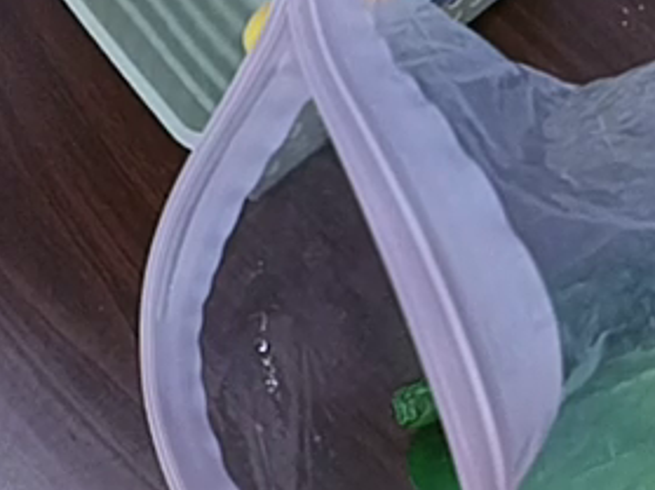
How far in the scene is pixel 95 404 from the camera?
332mm

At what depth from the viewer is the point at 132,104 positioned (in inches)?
14.44

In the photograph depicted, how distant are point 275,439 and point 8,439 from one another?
12.3 centimetres

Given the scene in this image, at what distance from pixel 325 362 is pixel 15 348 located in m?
0.141

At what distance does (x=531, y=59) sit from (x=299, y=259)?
0.456 ft

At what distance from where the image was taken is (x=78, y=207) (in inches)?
14.01

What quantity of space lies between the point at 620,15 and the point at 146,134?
231 mm

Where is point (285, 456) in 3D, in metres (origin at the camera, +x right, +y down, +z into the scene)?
(-0.019, 0.085, 0.316)

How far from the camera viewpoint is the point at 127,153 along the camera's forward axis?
360 mm

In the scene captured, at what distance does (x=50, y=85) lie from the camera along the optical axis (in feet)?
1.231

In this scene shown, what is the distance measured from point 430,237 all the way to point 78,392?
281 mm

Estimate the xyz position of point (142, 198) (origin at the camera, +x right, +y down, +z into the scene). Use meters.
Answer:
(-0.084, -0.020, 0.354)

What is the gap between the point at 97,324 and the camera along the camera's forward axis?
1.118ft

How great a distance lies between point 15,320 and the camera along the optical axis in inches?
13.61

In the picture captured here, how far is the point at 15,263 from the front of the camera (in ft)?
1.158

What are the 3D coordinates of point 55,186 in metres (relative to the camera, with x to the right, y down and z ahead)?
(-0.128, -0.025, 0.360)

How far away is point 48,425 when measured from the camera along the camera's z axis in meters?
0.332
